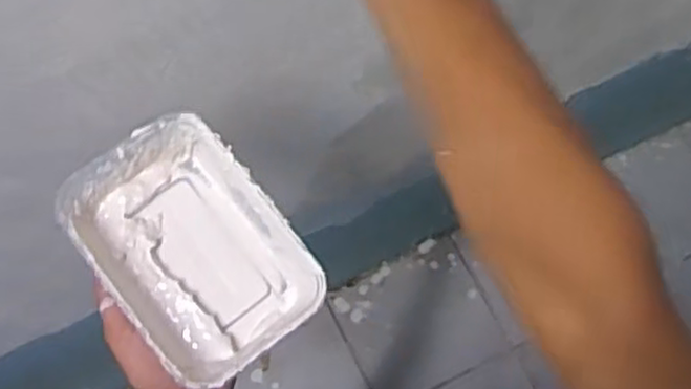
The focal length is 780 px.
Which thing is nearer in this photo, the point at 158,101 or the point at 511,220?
the point at 511,220

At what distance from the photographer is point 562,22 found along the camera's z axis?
827mm

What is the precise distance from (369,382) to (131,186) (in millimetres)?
999

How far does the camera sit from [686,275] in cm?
166.8

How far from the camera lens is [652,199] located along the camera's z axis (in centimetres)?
171.7

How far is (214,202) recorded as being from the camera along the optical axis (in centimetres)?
57.2

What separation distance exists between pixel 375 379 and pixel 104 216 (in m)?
1.009

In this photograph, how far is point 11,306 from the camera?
857 millimetres

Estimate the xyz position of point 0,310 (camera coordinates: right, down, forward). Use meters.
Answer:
(-0.380, 0.128, 0.853)

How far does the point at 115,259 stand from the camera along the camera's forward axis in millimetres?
541

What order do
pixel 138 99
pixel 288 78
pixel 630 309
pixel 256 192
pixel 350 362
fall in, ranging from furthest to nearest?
pixel 350 362, pixel 288 78, pixel 138 99, pixel 256 192, pixel 630 309

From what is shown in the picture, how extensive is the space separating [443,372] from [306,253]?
102.5cm

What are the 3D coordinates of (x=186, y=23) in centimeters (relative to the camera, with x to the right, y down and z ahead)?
(-11.3, -12.1, 54.3)

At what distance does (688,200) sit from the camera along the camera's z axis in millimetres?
1656

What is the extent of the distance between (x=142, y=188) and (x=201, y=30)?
0.122 meters

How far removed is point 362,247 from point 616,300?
3.956 ft

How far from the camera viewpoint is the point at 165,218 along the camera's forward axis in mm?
562

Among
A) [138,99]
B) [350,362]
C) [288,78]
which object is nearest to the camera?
[138,99]

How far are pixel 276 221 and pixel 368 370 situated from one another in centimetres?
98.7

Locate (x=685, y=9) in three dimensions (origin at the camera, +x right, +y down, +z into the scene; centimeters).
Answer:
(45.4, -24.7, 103.5)

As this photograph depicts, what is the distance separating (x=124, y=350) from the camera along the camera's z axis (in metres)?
0.523

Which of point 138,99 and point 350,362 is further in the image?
point 350,362
